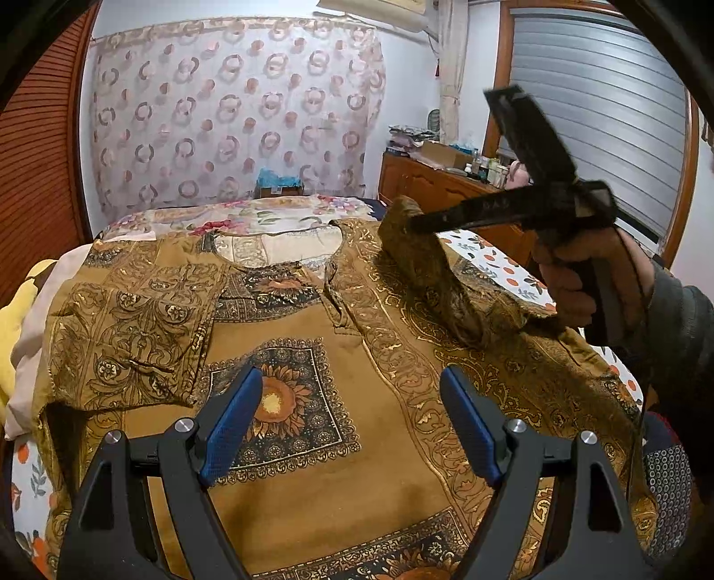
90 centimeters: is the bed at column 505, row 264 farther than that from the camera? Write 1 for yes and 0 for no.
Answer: 0
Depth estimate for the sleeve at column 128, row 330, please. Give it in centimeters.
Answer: 16.2 centimeters
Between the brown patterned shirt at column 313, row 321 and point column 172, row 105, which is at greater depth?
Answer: Point column 172, row 105
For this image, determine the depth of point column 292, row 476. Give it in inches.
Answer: 5.2 inches
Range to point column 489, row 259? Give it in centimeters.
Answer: 40.9 centimeters
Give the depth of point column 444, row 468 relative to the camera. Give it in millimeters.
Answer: 143 millimeters
